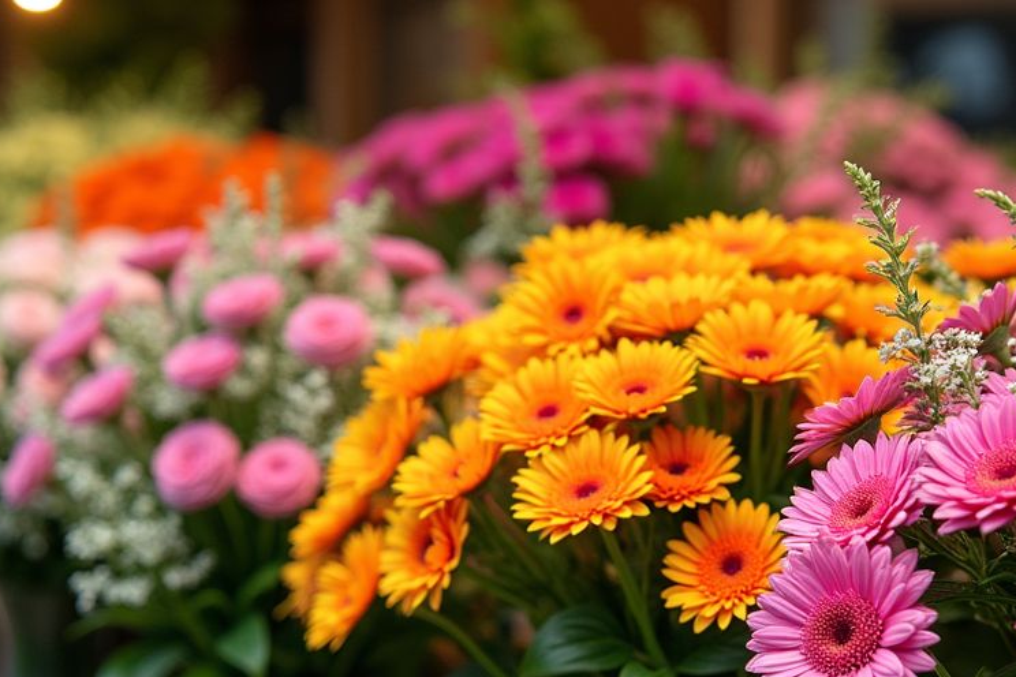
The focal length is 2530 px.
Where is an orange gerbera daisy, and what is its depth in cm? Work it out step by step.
Location: (582, 486)
Edges: (512, 511), (645, 464)
Apparent span = √((645 − 512)² + (511 − 464)²) = 141 px
True span ≈ 6.9 cm
Distance = focal length × true span ÷ apparent span = 2530 × 6.9 ÷ 141 = 123.8 cm
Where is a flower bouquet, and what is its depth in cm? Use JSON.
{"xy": [223, 515], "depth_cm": 173.7}
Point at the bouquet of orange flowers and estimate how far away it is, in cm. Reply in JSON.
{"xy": [619, 535], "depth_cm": 133.4}
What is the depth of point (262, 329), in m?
1.713
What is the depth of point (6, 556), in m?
2.060
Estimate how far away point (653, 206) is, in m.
2.242
